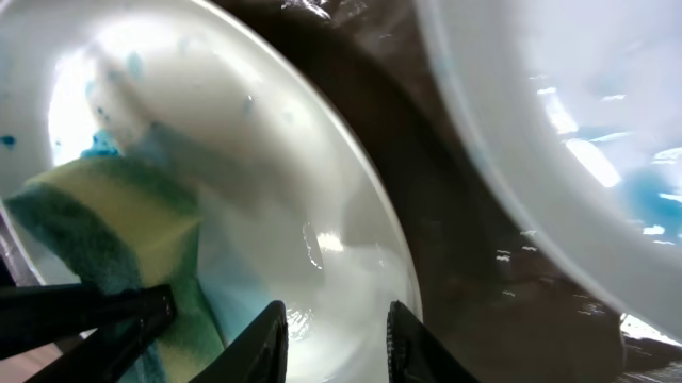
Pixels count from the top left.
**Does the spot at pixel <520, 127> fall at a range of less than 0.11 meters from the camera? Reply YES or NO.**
YES.

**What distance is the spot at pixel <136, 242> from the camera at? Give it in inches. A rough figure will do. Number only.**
5

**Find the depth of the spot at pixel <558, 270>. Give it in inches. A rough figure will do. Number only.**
3

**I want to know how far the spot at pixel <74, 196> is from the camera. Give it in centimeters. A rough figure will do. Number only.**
12

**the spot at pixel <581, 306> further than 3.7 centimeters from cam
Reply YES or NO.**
YES.

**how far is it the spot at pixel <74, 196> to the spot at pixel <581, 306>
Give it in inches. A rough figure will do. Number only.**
6

